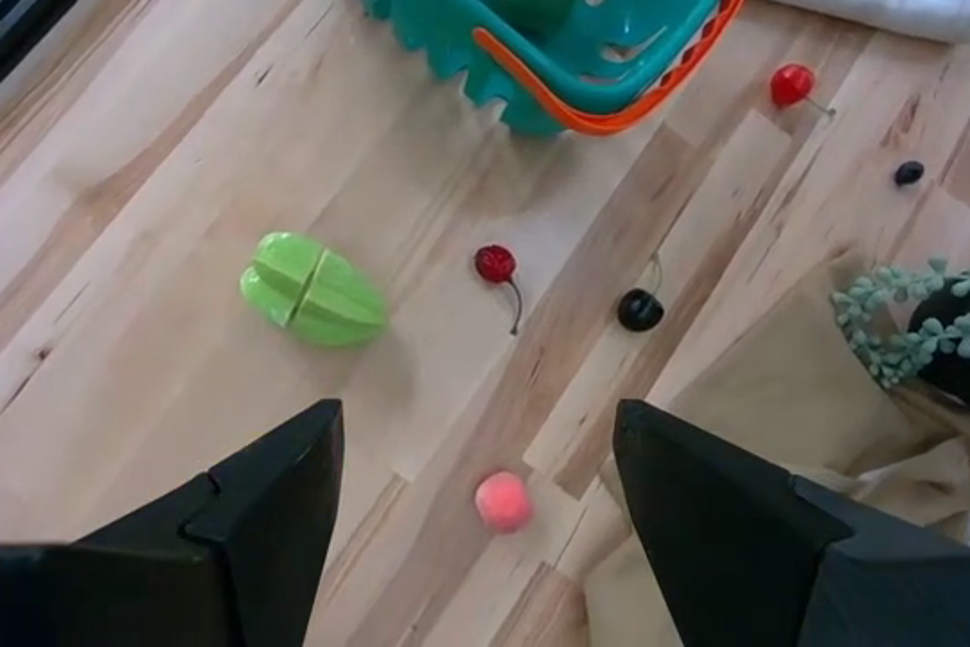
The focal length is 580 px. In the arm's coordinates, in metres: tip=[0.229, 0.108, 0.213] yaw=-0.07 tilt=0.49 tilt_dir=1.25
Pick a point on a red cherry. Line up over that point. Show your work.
Red cherry: at (496, 263)
Going straight down, the gripper lands at: (405, 412)
Error right in the image ≈ 0.052 m
Error up in the image ≈ 0.086 m
Image right, in the arm's axes = (cos(yaw), sin(yaw)) = (cos(-0.07), sin(-0.07)) = (0.998, -0.070)
Image up, in the arm's axes = (-sin(yaw), cos(yaw)) = (0.070, 0.998)
Move = error right * image right + error up * image up = 0.052 * (0.998, -0.070) + 0.086 * (0.070, 0.998) = (0.058, 0.082) m
New position = tip + move = (0.229, 0.108) + (0.058, 0.082) = (0.287, 0.190) m
Distance to move = sqrt(0.058^2 + 0.082^2) = 0.100 m
Lined up to begin with (within 0.02 m)? 0.100 >= 0.02, so no
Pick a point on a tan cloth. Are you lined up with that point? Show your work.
Tan cloth: at (787, 396)
Going straight down, the gripper lands at: (405, 412)
Error right in the image ≈ 0.242 m
Error up in the image ≈ 0.007 m
Image right, in the arm's axes = (cos(yaw), sin(yaw)) = (cos(-0.07), sin(-0.07)) = (0.998, -0.070)
Image up, in the arm's axes = (-sin(yaw), cos(yaw)) = (0.070, 0.998)
Move = error right * image right + error up * image up = 0.242 * (0.998, -0.070) + 0.007 * (0.070, 0.998) = (0.242, -0.010) m
New position = tip + move = (0.229, 0.108) + (0.242, -0.010) = (0.471, 0.098) m
Distance to move = sqrt(0.242^2 + (-0.010)^2) = 0.242 m
Lined up (within 0.02 m)? 0.242 >= 0.02, so no
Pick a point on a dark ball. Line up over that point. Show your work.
Dark ball: at (908, 173)
Going straight down, the gripper lands at: (405, 412)
Error right in the image ≈ 0.339 m
Error up in the image ≈ 0.156 m
Image right, in the arm's axes = (cos(yaw), sin(yaw)) = (cos(-0.07), sin(-0.07)) = (0.998, -0.070)
Image up, in the arm's axes = (-sin(yaw), cos(yaw)) = (0.070, 0.998)
Move = error right * image right + error up * image up = 0.339 * (0.998, -0.070) + 0.156 * (0.070, 0.998) = (0.349, 0.132) m
New position = tip + move = (0.229, 0.108) + (0.349, 0.132) = (0.578, 0.240) m
Distance to move = sqrt(0.349^2 + 0.132^2) = 0.373 m
Lined up to begin with (within 0.02 m)? 0.373 >= 0.02, so no
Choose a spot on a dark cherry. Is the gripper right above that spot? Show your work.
Dark cherry: at (640, 306)
Going straight down, the gripper lands at: (405, 412)
Error right in the image ≈ 0.139 m
Error up in the image ≈ 0.061 m
Image right, in the arm's axes = (cos(yaw), sin(yaw)) = (cos(-0.07), sin(-0.07)) = (0.998, -0.070)
Image up, in the arm's axes = (-sin(yaw), cos(yaw)) = (0.070, 0.998)
Move = error right * image right + error up * image up = 0.139 * (0.998, -0.070) + 0.061 * (0.070, 0.998) = (0.143, 0.051) m
New position = tip + move = (0.229, 0.108) + (0.143, 0.051) = (0.372, 0.159) m
Distance to move = sqrt(0.143^2 + 0.051^2) = 0.152 m
Lined up (within 0.02 m)? 0.152 >= 0.02, so no
